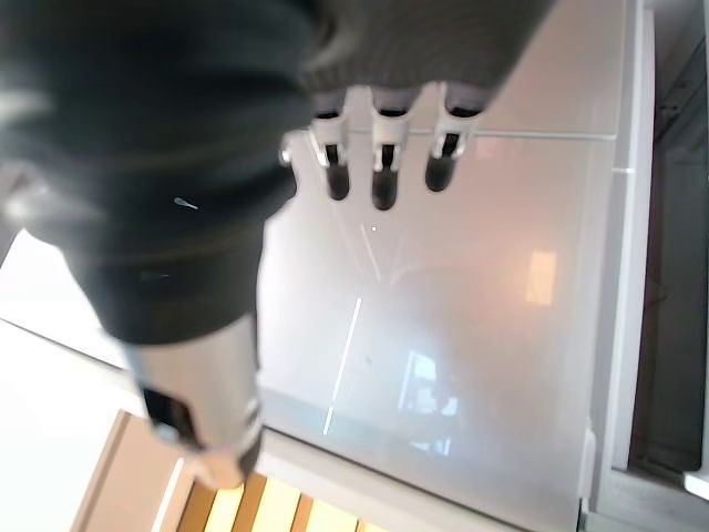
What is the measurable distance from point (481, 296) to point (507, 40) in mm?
357

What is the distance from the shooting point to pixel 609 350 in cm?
35.7

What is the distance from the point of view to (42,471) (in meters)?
0.630

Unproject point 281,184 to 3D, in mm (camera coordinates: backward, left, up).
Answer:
(-62, 10, 18)

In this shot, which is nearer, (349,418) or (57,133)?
(57,133)

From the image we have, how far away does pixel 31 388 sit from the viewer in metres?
0.670

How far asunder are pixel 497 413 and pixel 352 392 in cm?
15.5

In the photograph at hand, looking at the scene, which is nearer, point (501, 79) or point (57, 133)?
point (57, 133)

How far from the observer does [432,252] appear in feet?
1.378

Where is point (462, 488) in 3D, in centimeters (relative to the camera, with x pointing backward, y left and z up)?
(-35.0, -12.5, -20.4)

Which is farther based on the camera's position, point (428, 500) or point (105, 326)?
point (428, 500)

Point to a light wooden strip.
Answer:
(255, 503)

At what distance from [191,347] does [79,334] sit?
28.30 inches

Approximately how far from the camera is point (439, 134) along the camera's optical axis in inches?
5.80

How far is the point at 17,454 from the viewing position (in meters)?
0.648

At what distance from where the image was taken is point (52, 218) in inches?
2.02

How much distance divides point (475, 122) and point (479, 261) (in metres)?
0.291

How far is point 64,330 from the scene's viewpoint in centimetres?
64.2
